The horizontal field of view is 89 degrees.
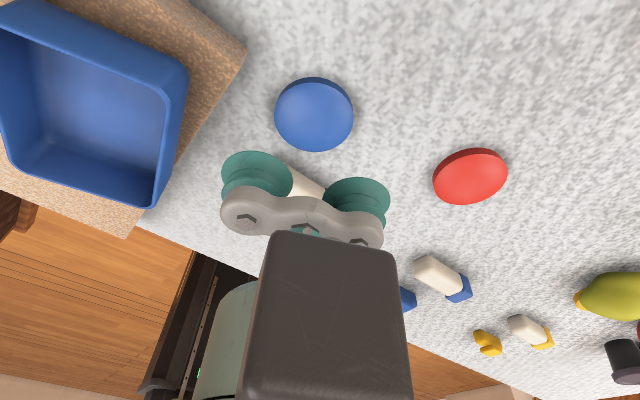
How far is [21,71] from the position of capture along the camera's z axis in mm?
177

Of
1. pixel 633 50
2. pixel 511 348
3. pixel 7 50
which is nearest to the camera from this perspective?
pixel 7 50

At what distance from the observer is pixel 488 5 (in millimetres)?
182

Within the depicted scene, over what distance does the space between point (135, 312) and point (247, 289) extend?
3.05 meters

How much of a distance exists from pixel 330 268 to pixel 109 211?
277 millimetres

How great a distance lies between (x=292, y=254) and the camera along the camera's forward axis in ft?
0.24

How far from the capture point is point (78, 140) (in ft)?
0.73

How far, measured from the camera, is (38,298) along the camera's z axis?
2520 millimetres

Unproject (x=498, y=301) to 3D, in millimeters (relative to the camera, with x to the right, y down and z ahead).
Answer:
(229, 130, 420)

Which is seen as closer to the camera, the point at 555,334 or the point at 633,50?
the point at 633,50

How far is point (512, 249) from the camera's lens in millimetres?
340

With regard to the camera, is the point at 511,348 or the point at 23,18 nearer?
the point at 23,18

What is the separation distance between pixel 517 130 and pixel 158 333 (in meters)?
3.35

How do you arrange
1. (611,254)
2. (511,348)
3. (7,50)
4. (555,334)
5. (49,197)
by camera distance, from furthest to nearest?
(511,348) > (555,334) > (611,254) > (49,197) > (7,50)

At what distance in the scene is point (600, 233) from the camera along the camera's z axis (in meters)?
0.32

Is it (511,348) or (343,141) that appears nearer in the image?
(343,141)

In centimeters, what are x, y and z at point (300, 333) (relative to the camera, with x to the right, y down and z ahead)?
(-0.4, 2.5, 6.1)

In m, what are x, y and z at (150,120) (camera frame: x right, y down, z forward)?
(-0.108, -0.051, 0.209)

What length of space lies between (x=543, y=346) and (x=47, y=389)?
5887 mm

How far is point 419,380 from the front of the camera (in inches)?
140.22

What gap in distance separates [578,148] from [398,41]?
166 mm

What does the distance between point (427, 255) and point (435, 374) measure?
12.059 ft

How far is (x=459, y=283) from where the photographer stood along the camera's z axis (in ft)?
1.18
